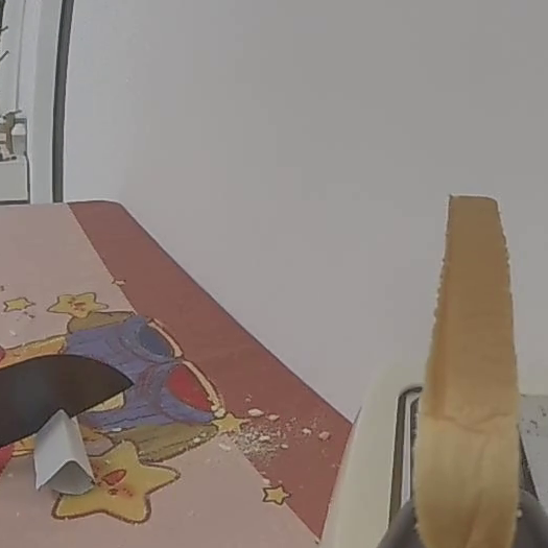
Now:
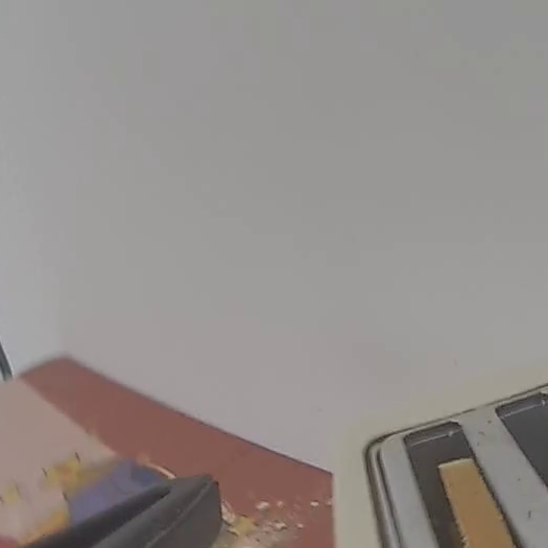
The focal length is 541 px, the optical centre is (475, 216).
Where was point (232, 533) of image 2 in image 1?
[214, 427]
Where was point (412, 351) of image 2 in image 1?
hidden
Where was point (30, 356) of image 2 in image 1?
[85, 192]
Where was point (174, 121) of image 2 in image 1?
[315, 11]
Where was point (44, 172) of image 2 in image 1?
[165, 24]
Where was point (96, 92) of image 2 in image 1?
out of view
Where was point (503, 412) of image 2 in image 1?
out of view
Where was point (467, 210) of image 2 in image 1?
out of view
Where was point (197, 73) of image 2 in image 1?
out of view
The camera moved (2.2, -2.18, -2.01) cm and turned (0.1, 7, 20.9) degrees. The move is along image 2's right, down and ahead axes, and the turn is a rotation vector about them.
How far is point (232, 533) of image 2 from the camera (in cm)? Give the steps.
In image 1: (214, 427)
Lens distortion: too large to triangulate
Depth ≈ 37.4 cm
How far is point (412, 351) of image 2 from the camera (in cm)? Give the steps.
In image 1: hidden, so can't triangulate
Depth ≈ 34.5 cm
